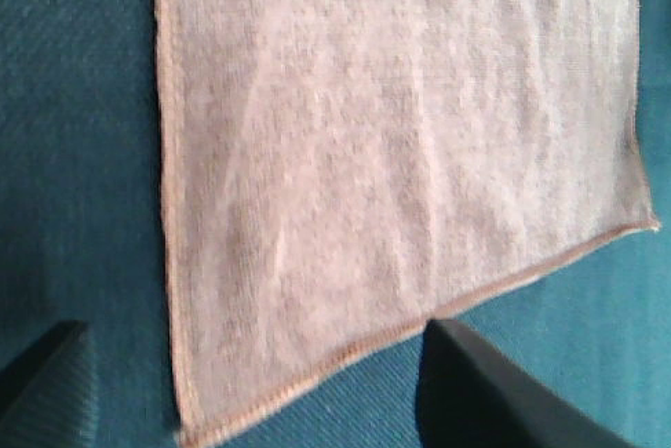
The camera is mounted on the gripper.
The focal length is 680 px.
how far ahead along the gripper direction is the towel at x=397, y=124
11.2 cm
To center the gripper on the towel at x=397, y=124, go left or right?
right
